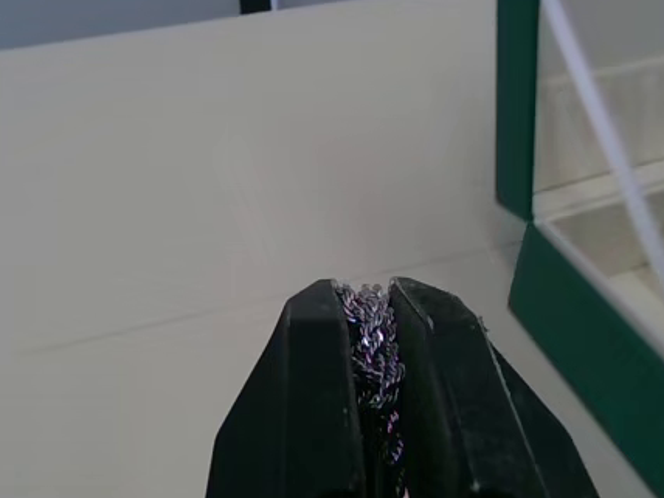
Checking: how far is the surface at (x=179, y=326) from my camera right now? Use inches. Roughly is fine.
12 in
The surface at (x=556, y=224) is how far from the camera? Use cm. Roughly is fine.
27 cm
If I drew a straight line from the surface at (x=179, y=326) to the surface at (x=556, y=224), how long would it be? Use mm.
186 mm
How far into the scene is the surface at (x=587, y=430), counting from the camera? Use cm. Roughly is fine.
26 cm
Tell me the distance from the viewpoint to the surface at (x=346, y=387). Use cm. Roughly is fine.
7 cm
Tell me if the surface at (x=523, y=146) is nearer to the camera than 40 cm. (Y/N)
Y
